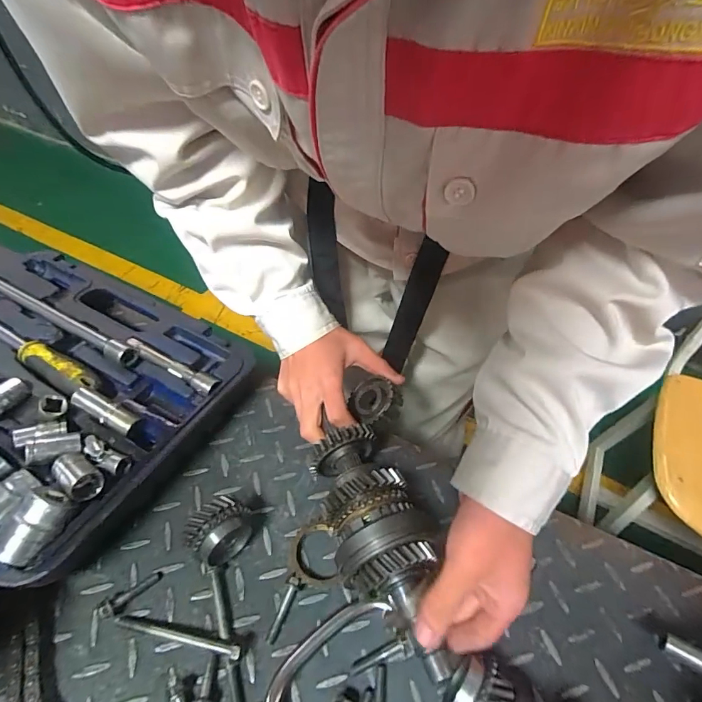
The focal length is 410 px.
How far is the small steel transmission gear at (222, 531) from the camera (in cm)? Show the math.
Edge pixels: (195, 554), (248, 506)
Actual size ~ 6.0 cm
Size in pixels = sqrt((248 - 195)**2 + (554 - 506)**2) = 72 px
Distance = focal length * actual size / size in pixels = 410 * 6.0 / 72 = 34.2 cm
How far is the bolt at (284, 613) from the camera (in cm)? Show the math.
Edge pixels: (298, 578), (266, 641)
Actual size ~ 5.6 cm
Size in pixels = sqrt((298 - 266)**2 + (641 - 578)**2) = 71 px
Distance = focal length * actual size / size in pixels = 410 * 5.6 / 71 = 32.3 cm
